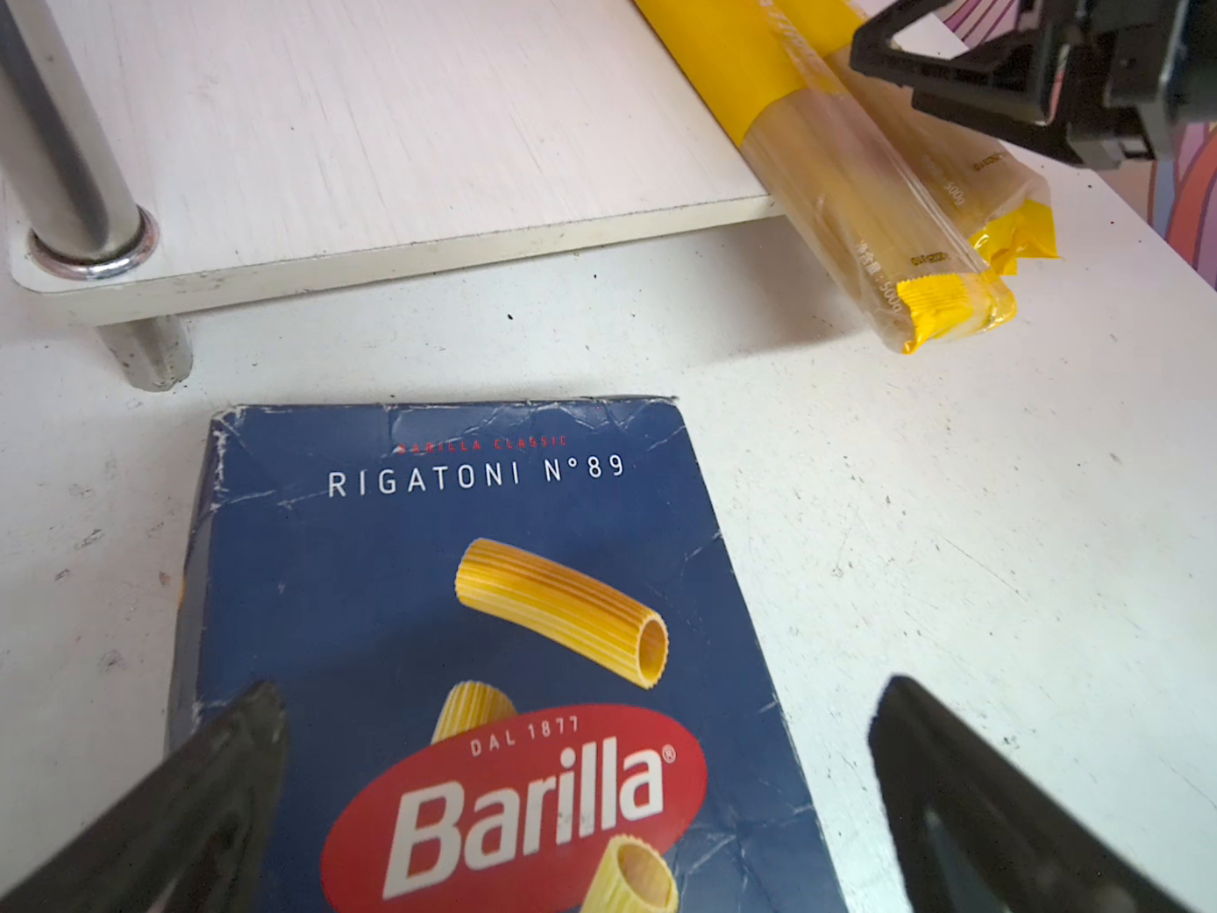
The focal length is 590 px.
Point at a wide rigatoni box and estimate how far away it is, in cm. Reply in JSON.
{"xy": [459, 523], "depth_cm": 16.3}
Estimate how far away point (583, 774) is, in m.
0.139
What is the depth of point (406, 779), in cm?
12.8
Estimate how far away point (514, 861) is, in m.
0.126
